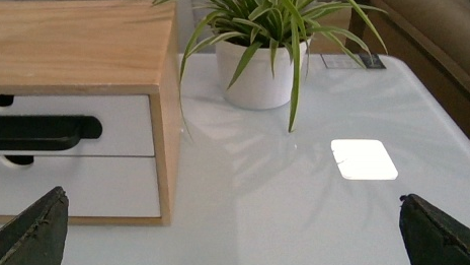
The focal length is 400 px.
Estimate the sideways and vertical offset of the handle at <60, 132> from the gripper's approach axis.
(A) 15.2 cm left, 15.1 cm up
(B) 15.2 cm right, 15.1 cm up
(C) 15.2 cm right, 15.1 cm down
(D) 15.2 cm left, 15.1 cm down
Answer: (D) 15.2 cm left, 15.1 cm down
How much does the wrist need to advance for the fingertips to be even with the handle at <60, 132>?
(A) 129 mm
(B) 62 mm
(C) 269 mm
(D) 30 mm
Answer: (C) 269 mm
